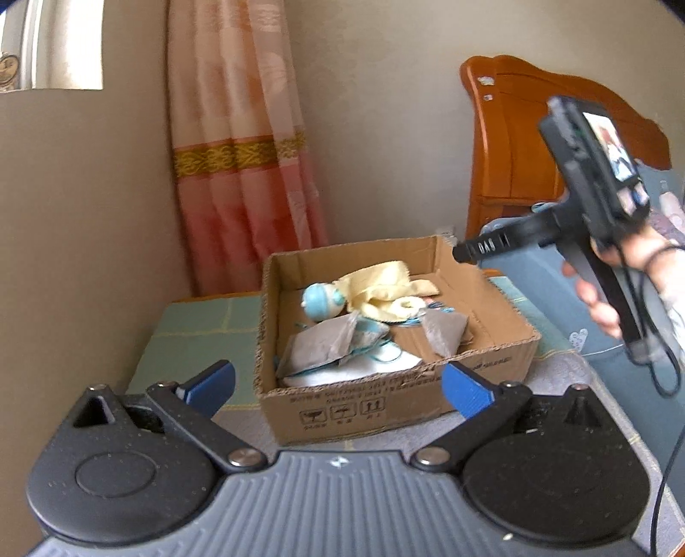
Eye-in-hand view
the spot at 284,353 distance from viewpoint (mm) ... 331
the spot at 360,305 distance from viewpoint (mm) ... 373
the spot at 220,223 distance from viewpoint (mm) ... 660
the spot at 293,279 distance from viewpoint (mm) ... 447
